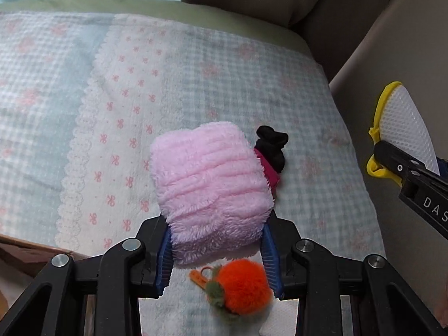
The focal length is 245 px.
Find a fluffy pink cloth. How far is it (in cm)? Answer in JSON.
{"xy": [211, 189], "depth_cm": 10.3}
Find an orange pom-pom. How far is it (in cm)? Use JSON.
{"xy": [242, 285], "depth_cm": 23.7}
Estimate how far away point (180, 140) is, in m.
0.118
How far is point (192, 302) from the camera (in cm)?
26.0
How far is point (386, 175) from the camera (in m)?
0.157
